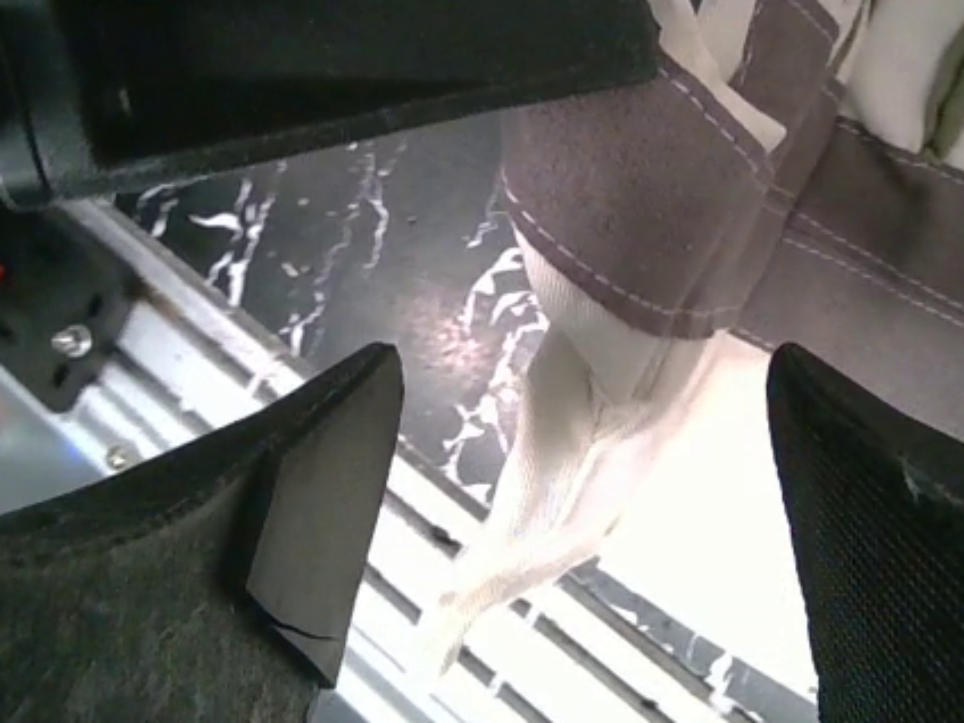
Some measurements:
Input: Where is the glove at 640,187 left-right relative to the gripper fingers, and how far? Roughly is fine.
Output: right 1 cm
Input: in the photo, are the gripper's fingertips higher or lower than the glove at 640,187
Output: lower
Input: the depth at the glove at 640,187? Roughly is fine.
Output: 14 cm
